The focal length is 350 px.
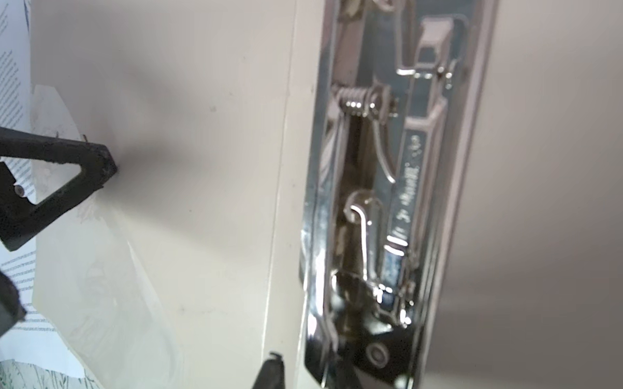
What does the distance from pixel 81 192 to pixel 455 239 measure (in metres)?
0.18

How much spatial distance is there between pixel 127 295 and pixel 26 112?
0.588ft

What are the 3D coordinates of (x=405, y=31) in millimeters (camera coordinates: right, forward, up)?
(21, 77, 34)

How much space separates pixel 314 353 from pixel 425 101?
2.60 inches

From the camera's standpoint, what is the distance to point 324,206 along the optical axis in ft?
0.29

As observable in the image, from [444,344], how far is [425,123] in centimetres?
4.9

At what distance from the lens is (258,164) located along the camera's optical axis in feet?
0.37

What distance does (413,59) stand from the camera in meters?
0.08

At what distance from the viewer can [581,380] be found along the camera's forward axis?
0.07 meters

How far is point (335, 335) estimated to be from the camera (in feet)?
0.30

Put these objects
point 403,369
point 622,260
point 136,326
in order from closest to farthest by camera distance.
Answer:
point 622,260, point 403,369, point 136,326

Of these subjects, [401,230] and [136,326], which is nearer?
[401,230]

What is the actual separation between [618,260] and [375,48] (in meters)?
0.06

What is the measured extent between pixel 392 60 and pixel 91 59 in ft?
0.57

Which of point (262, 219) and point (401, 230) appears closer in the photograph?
point (401, 230)

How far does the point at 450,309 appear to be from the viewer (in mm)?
83

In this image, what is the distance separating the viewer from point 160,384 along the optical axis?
17.2cm

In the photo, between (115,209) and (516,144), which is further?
(115,209)

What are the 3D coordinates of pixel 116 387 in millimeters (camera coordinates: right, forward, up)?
(-114, 204, -105)

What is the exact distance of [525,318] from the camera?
0.08 m

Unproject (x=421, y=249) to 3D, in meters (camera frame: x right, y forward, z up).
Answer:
(0.026, 0.083, -0.012)

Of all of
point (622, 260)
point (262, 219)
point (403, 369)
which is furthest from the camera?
point (262, 219)

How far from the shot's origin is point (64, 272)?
241 mm
